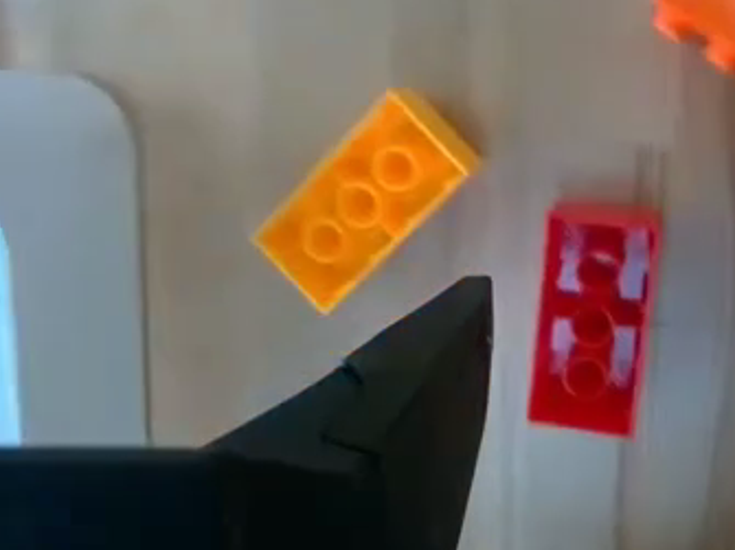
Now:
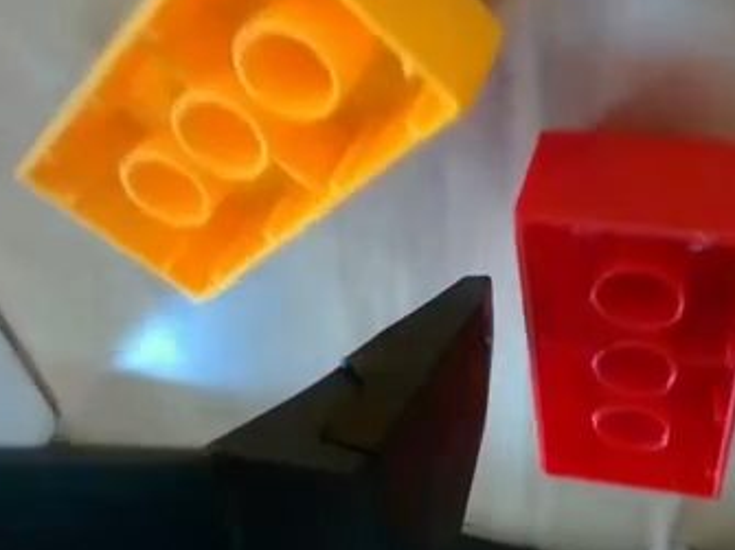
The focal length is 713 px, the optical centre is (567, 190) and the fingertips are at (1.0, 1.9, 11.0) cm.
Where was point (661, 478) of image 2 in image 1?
[599, 421]
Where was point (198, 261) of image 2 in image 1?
[329, 285]
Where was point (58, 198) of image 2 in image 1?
[270, 252]
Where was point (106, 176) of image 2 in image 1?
[298, 236]
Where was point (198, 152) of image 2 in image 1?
[347, 216]
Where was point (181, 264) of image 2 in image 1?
[320, 287]
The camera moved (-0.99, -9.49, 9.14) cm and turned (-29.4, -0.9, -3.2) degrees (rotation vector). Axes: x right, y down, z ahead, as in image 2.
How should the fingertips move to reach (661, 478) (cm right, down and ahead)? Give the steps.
Match in image 1: (599, 421)
Lens distortion: small
With the camera's turn undone = (599, 421) rotated by (29.4, 0.9, 3.2) degrees = (607, 48)
Disparity in y = 48 − 478 = -430 px
Pixels from centre = 48 − 190 = -142 px
Depth = (focal length × move down − pixels from centre × move ahead) / disparity = (713 × (-9.49) − (-142) × 9.14) / (-430) = (-6766.37 − (-1297.88)) / (-430) = -5468.49 / (-430) = 12.7 cm
Right of the camera = (x − centre x) × depth / focal length = (661 − 567) × 12.7 / 713 = 1.7 cm
Down from the camera = (y − centre y) × depth / focal length = (478 − 190) × 12.7 / 713 = 5.1 cm
From the fingertips = (right, down, depth) − fingertips = (1.7, 5.1, 12.7) − (1.0, 1.9, 11.0) = (0.7, 3.2, 1.7) cm
Would the fingertips close on that exact spot? no
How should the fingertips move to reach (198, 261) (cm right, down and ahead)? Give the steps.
Match in image 1: (329, 285)
Lens distortion: small
With the camera's turn undone = (329, 285) rotated by (29.4, 0.9, 3.2) degrees = (330, -109)
Disparity in y = -109 − 261 = -370 px
Pixels from centre = -109 − 190 = -299 px
Depth = (focal length × move down − pixels from centre × move ahead) / disparity = (713 × (-9.49) − (-299) × 9.14) / (-370) = (-6766.37 − (-2732.86)) / (-370) = -4033.51 / (-370) = 10.9 cm
Right of the camera = (x − centre x) × depth / focal length = (198 − 567) × 10.9 / 713 = -5.6 cm
Down from the camera = (y − centre y) × depth / focal length = (261 − 190) × 10.9 / 713 = 1.1 cm
From the fingertips = (right, down, depth) − fingertips = (-5.6, 1.1, 10.9) − (1.0, 1.9, 11.0) = (-6.6, -0.8, -0.1) cm
Would the fingertips close on that exact spot? no
